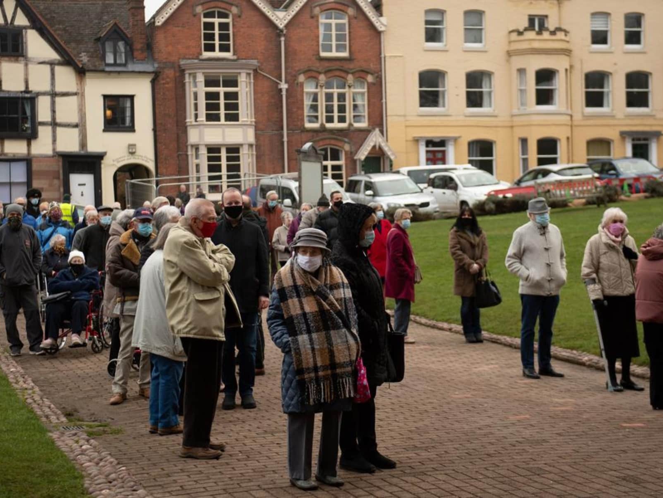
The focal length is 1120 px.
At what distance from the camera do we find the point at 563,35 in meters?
49.7

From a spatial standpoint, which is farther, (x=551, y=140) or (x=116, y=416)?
(x=551, y=140)

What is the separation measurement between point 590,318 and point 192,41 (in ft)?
106

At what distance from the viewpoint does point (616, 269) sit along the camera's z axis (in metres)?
12.4

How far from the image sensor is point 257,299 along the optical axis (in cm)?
1127

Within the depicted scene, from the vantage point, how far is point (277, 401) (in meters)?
11.5

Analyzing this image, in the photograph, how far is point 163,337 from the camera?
9.63m

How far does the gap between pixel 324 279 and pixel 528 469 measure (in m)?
2.14

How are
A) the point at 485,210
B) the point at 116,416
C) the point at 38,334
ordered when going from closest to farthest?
the point at 116,416
the point at 38,334
the point at 485,210

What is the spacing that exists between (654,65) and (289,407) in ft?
157

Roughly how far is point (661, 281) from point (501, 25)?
40817 millimetres

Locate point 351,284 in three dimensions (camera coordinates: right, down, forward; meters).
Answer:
(0.14, 0.26, 8.21)

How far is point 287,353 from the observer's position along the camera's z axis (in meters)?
7.86

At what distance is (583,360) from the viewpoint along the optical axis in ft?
47.4

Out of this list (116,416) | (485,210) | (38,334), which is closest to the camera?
(116,416)

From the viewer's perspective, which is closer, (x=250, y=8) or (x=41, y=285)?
(x=41, y=285)

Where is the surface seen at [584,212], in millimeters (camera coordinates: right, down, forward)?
(7382, -1060, 32823)

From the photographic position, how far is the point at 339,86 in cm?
4826

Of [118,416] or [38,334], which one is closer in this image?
[118,416]

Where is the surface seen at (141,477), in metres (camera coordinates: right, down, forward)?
(-1.39, 1.67, 8.18)

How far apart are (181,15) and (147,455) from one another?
39.0 metres

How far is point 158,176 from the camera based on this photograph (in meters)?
45.5

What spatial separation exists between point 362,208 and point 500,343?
345 inches
